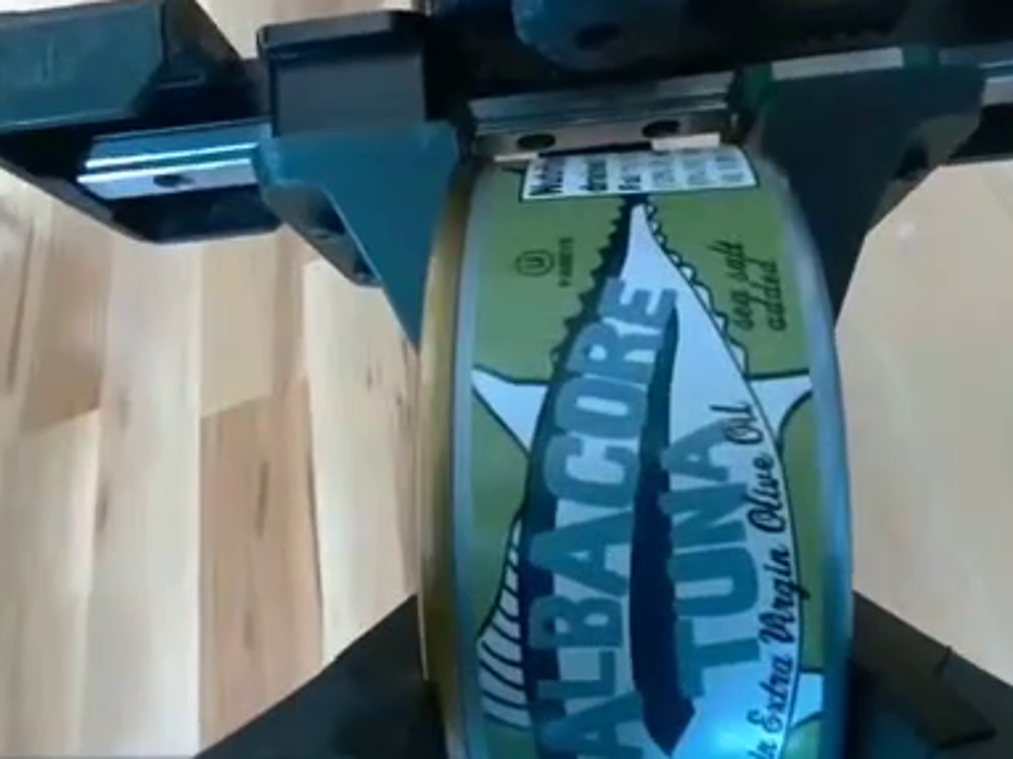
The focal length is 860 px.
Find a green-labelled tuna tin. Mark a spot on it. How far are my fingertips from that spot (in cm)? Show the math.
Where the fingertips would meet: at (619, 594), depth ≈ 11.0 cm
Green-labelled tuna tin: at (636, 524), depth ≈ 7.3 cm
Forward = object depth - fingertip depth = 7.3 - 11.0 = -3.7 cm
Right of the fingertips ≈ -0.2 cm
Down from the fingertips ≈ -1.2 cm
Straight-line distance = sqrt(forward^2 + right^2 + down^2) = sqrt((-3.7)^2 + (-0.2)^2 + (-1.2)^2) = 3.9 cm
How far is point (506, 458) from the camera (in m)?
0.076
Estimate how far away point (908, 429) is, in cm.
22.1
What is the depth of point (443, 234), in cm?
8.7
